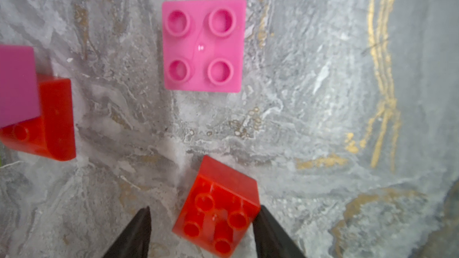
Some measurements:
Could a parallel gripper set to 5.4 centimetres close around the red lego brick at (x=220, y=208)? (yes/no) Yes
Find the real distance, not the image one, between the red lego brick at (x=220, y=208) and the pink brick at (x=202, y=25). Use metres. 0.073 metres
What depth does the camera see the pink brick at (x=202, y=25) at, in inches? 2.7 inches
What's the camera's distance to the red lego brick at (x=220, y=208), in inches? 3.3 inches
